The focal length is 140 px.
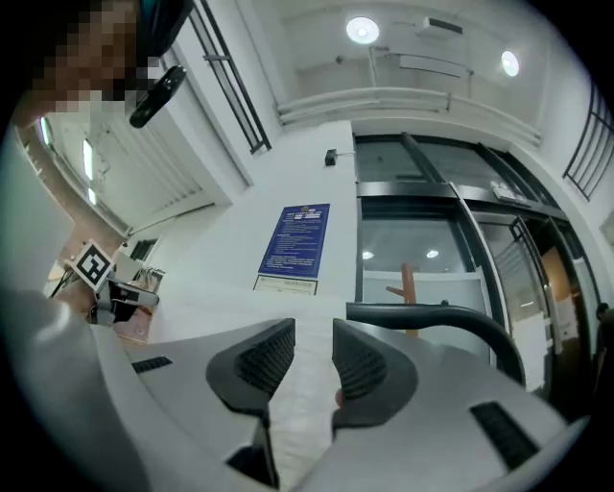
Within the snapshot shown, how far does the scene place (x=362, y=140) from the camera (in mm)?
2217

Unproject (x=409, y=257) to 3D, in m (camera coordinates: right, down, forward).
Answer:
(0.722, 0.067, 0.954)

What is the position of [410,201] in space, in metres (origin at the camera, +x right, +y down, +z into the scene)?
(0.835, -0.395, 1.060)

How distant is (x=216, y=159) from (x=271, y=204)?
64.5 centimetres

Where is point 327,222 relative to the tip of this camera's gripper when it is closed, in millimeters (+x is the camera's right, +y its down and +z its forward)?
(90, -184, 627)

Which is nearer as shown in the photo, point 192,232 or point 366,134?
point 192,232

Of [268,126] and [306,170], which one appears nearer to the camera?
[306,170]

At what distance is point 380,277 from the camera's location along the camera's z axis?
0.871 metres

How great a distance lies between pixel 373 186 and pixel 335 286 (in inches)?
41.00

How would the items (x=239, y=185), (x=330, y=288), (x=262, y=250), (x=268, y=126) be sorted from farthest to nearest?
(x=268, y=126)
(x=239, y=185)
(x=262, y=250)
(x=330, y=288)

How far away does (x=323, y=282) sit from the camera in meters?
0.564

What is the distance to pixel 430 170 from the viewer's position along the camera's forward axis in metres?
1.275

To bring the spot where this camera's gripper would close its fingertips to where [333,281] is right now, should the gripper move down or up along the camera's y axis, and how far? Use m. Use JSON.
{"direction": "down", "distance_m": 0.077}

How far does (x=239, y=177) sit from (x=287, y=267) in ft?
3.686

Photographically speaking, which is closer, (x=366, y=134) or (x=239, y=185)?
(x=239, y=185)

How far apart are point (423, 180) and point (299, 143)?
1.644 m

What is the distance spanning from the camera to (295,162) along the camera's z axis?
1.303m

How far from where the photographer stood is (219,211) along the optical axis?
1.197m

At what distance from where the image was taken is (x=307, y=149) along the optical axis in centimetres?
146.5

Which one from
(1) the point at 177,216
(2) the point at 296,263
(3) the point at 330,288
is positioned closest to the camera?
(3) the point at 330,288

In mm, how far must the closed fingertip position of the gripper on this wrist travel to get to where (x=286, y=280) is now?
520

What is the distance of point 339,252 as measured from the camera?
0.622m

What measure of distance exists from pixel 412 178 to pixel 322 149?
3.733ft

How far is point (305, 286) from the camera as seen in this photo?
1.873 feet

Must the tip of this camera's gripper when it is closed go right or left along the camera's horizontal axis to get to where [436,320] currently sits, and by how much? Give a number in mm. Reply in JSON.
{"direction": "right", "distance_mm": 119}

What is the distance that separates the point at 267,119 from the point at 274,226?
2.396 meters

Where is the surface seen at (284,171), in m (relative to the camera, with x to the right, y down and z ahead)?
(-0.251, -0.714, 1.252)
